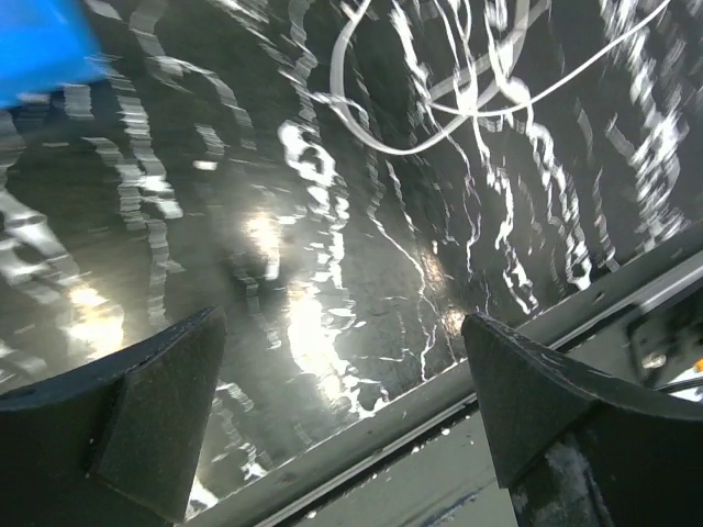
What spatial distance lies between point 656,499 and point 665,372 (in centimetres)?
41.9

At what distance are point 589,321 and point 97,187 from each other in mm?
391

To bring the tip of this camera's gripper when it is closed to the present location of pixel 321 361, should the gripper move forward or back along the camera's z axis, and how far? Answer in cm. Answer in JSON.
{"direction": "forward", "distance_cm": 13.7}

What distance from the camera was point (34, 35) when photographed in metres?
0.168

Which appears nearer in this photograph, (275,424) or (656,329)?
(275,424)

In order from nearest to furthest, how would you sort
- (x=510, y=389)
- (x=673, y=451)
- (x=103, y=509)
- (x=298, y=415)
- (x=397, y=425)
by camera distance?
(x=673, y=451) → (x=103, y=509) → (x=510, y=389) → (x=298, y=415) → (x=397, y=425)

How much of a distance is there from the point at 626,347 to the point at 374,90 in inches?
12.49

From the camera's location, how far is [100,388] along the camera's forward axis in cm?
7.9

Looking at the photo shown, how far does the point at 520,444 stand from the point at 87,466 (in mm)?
91

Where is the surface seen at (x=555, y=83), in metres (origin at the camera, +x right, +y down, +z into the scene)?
(0.160, -0.146, 0.336)

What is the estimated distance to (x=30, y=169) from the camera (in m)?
0.223

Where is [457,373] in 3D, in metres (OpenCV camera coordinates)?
(0.080, 0.082, 0.329)

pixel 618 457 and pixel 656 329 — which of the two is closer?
pixel 618 457

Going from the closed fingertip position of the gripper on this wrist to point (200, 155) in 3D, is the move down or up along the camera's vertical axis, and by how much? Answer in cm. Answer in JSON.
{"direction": "up", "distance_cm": 8.5}

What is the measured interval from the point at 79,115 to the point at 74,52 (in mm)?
57

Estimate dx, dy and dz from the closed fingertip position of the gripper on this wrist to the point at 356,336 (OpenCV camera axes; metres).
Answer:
(0.004, 0.028, 0.145)

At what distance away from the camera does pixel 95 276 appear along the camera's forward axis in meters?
0.237

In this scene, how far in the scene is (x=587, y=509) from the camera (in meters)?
0.075

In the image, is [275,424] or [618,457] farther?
[275,424]

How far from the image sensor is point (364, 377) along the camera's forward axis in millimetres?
298

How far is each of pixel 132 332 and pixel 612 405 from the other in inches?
9.63

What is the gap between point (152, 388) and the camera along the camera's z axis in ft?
0.310

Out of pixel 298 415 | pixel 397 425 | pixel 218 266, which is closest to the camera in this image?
pixel 218 266

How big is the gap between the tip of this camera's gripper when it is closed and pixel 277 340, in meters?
0.137

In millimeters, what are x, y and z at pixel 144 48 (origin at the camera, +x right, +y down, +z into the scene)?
(-116, -122, 237)

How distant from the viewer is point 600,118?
355mm

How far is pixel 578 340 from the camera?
367 mm
